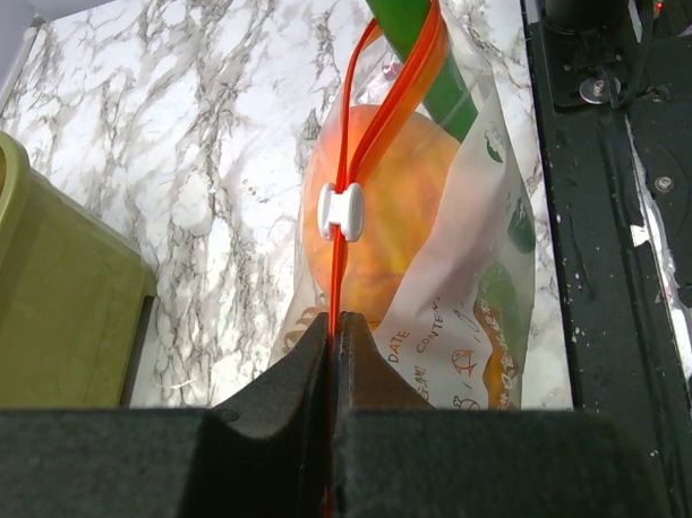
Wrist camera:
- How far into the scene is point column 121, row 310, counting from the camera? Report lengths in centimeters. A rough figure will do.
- About 41 centimeters.
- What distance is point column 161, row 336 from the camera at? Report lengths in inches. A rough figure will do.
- About 17 inches.
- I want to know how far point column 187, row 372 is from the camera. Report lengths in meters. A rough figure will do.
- About 0.42 meters.
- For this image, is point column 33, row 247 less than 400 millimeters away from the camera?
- Yes.
